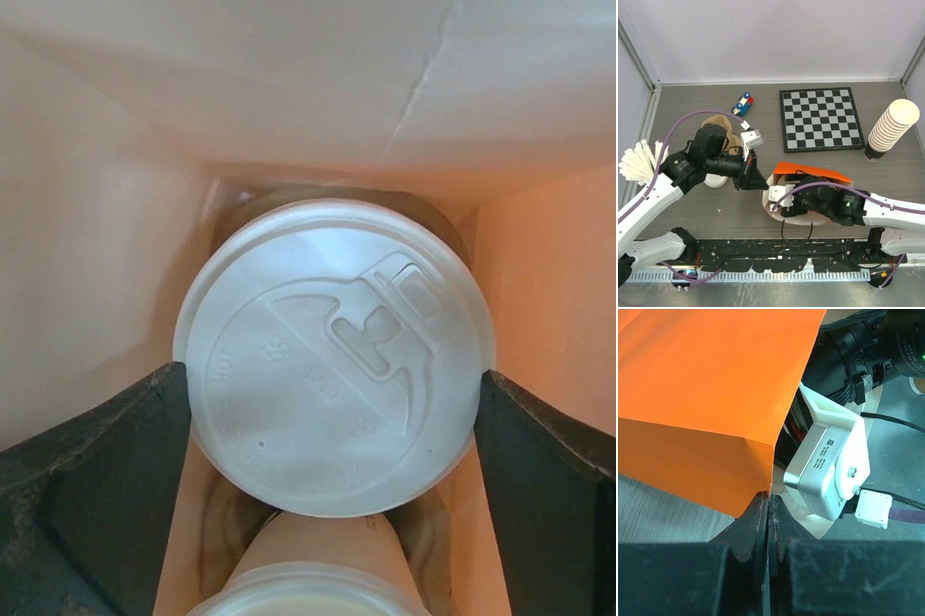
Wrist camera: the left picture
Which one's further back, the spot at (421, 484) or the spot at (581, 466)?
The spot at (421, 484) is the more distant one.

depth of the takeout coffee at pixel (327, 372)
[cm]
14 centimeters.

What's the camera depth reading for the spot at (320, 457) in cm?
I'd say 14 centimeters.

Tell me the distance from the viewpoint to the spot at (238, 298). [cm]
Roughly 14 centimeters from the viewpoint.

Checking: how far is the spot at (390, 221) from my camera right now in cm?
Roughly 13 centimeters from the viewpoint.

